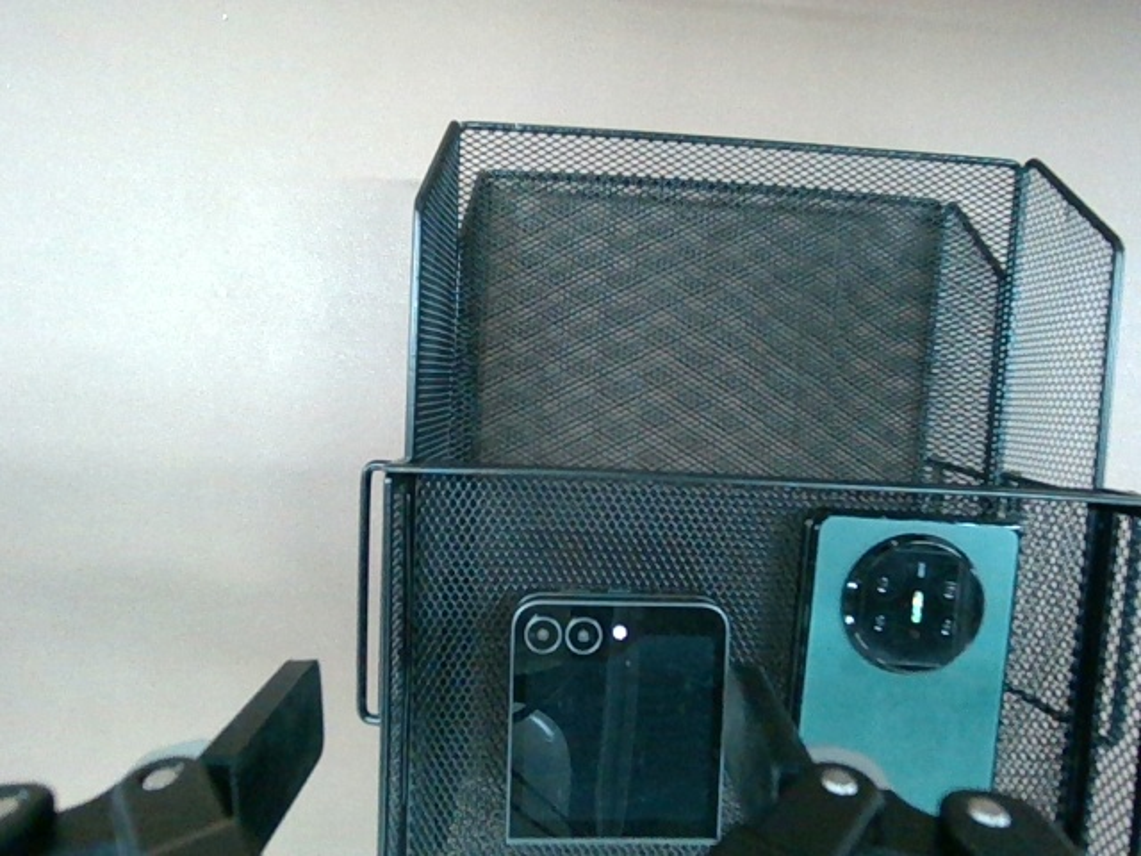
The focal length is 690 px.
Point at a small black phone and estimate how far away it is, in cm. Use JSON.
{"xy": [617, 717], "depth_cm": 22.9}
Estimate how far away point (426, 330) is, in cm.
24.3
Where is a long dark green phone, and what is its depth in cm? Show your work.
Location: (911, 662)
Endpoints: (801, 653), (1004, 670)
Size in the image = sqrt((1004 - 801)^2 + (670 - 653)^2) = 204 px
Physical size: about 6.8 cm
Distance from the camera = focal length * physical size / size in the image = 690 * 6.8 / 204 = 23.0 cm
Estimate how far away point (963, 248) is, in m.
0.338
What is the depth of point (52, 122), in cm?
34.8
